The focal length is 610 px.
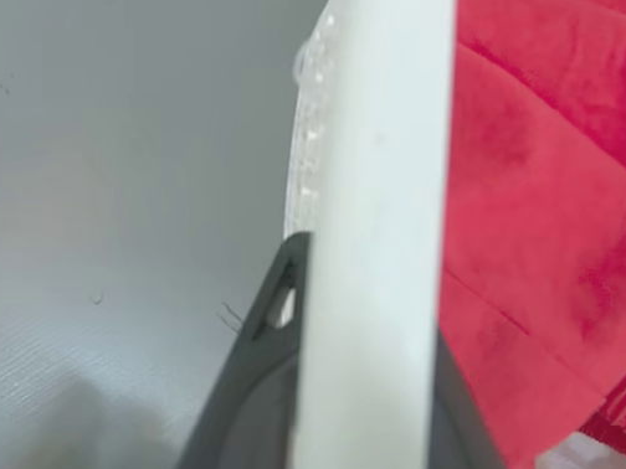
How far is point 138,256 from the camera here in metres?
0.31

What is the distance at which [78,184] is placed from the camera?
12.01 inches

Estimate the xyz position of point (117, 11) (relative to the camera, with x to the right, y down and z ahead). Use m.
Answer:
(-0.096, -0.111, 0.294)

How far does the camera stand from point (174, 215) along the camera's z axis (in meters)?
0.31

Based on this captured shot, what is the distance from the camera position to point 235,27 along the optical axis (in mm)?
296

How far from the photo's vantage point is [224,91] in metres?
0.30

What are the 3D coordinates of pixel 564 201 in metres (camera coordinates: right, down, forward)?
(0.056, -0.008, 0.133)

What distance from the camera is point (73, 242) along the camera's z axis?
308 mm

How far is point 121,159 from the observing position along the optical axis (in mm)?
305

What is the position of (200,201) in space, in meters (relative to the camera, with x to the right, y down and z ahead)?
(-0.057, -0.018, 0.308)

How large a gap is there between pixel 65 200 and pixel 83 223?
0.01 meters

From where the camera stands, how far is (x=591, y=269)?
133mm

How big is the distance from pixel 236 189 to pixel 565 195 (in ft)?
0.65

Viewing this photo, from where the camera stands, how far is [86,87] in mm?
299
